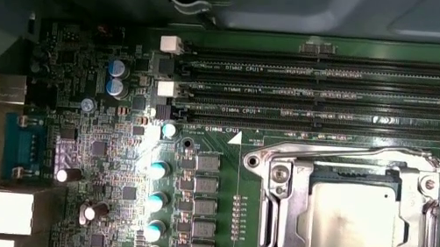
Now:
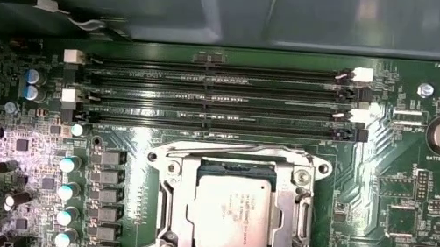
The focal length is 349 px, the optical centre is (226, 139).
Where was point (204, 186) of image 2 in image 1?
[318, 195]
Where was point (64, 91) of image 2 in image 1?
[160, 84]
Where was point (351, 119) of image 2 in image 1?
out of view
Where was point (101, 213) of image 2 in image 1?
[195, 227]
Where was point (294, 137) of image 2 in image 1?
[415, 138]
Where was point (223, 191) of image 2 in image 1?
[339, 200]
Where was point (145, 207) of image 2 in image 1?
[244, 220]
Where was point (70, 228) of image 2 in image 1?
[155, 245]
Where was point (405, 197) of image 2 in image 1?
out of view
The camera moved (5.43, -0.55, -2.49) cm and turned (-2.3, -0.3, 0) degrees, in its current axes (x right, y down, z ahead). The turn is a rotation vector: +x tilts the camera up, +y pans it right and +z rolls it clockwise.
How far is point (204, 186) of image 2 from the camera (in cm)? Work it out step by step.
Same point in image 1: (318, 195)
Lens distortion: small
With the camera's turn undone = (318, 195) rotated by (2.3, 0.3, 0) degrees = (319, 181)
Disparity in x = 319 - 204 = 115 px
Pixels from centre = 319 - 226 = 93 px
Depth = (focal length * move right - pixels from centre * move ahead) / disparity = (349 * 5.43 - 93 * (-2.49)) / 115 = (1895.07 - (-231.57)) / 115 = 2126.64 / 115 = 18.5 cm
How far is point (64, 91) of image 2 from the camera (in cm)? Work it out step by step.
Same point in image 1: (160, 84)
Lens distortion: small
With the camera's turn undone = (160, 84) rotated by (2.3, 0.3, 0) degrees = (161, 70)
Disparity in x = 161 - 64 = 97 px
Pixels from centre = 161 - 226 = -65 px
Depth = (focal length * move right - pixels from centre * move ahead) / disparity = (349 * 5.43 - (-65) * (-2.49)) / 97 = (1895.07 - 161.85) / 97 = 1733.22 / 97 = 17.9 cm
